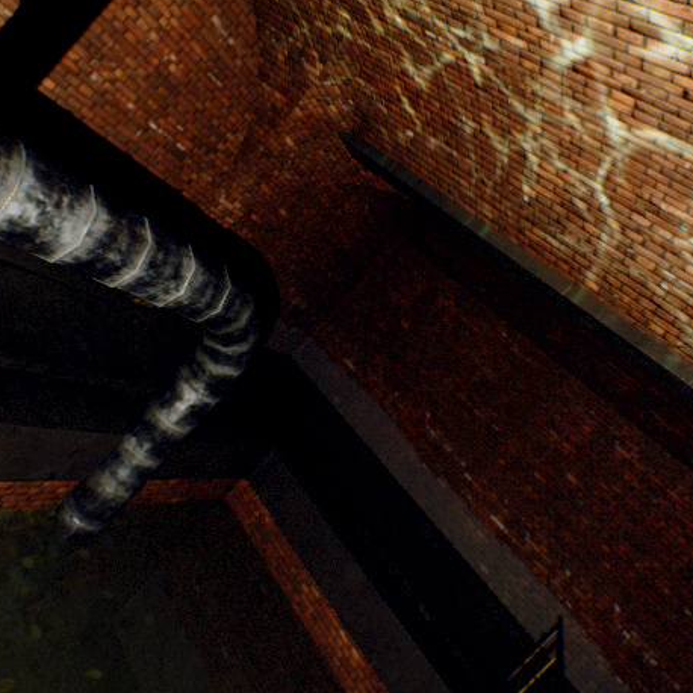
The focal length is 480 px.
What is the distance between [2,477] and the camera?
15.9 feet

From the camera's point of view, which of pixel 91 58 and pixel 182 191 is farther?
pixel 182 191

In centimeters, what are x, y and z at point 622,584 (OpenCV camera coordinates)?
(439, 373, 800)

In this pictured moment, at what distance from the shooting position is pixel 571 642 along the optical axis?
8.13 metres

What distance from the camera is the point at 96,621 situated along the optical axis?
8622 mm

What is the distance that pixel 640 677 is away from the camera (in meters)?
7.69

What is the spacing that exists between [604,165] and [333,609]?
22.8ft

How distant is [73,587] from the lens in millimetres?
7348

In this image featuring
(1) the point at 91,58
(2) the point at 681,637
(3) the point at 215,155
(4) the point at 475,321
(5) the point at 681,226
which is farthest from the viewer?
(4) the point at 475,321

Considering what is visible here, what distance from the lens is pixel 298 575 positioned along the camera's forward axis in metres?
7.83

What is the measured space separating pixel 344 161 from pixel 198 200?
2.16 m

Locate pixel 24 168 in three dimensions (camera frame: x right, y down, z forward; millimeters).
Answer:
(-1891, -1060, 2790)

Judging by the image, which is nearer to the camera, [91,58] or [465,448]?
[91,58]

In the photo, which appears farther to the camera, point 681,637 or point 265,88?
point 681,637

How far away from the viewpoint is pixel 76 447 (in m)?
5.22

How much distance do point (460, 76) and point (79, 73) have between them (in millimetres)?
3947

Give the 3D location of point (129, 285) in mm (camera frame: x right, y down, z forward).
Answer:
(-1700, -501, 3788)

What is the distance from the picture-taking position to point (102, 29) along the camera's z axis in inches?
184

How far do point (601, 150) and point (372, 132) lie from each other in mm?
3185

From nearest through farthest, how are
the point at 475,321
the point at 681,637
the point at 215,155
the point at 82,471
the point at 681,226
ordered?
the point at 681,226 < the point at 82,471 < the point at 215,155 < the point at 681,637 < the point at 475,321

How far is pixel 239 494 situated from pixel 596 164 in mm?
7442

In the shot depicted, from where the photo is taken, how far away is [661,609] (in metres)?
7.74

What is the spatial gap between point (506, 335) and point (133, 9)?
25.9 ft
